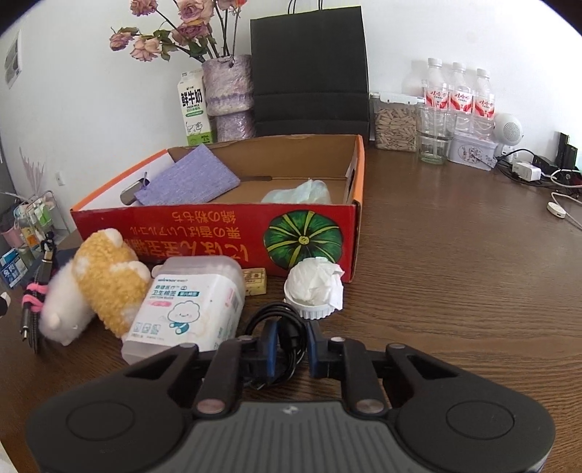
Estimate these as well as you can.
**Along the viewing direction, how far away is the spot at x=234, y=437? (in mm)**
The depth of the spot at x=234, y=437 is 45 millimeters.

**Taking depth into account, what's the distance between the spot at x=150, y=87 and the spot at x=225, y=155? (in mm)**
Measured point to point, the spot at x=150, y=87 and the spot at x=225, y=155 are 610 millimeters apart.

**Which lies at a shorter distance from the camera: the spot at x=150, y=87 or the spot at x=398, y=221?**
Of the spot at x=150, y=87 and the spot at x=398, y=221, the lower depth value goes to the spot at x=398, y=221.

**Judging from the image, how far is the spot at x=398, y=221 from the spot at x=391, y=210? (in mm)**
From the spot at x=398, y=221 to the spot at x=391, y=210 it is 25 millimeters.

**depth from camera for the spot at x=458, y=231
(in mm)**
The spot at x=458, y=231 is at a depth of 267 millimeters.

